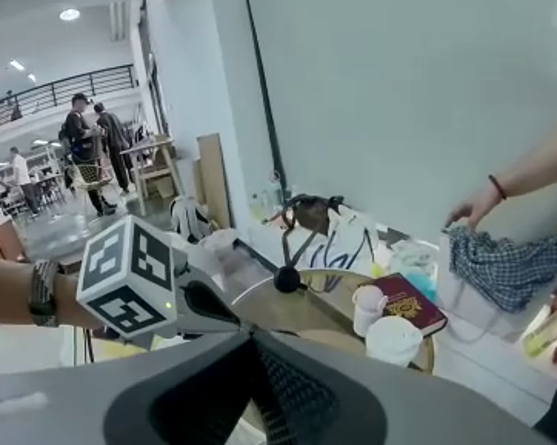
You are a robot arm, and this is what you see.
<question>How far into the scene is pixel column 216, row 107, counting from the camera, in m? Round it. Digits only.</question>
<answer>1.6</answer>
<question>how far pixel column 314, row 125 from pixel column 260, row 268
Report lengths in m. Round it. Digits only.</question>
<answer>1.1</answer>
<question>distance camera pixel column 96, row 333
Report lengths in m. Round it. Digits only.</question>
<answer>0.2</answer>
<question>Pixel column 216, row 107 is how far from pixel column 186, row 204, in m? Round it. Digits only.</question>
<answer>0.9</answer>
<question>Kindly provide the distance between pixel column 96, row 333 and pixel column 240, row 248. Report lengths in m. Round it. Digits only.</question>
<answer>1.8</answer>
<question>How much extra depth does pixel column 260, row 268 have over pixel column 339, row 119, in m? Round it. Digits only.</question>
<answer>0.8</answer>
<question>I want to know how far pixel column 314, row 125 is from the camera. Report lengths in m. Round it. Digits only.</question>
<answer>1.2</answer>
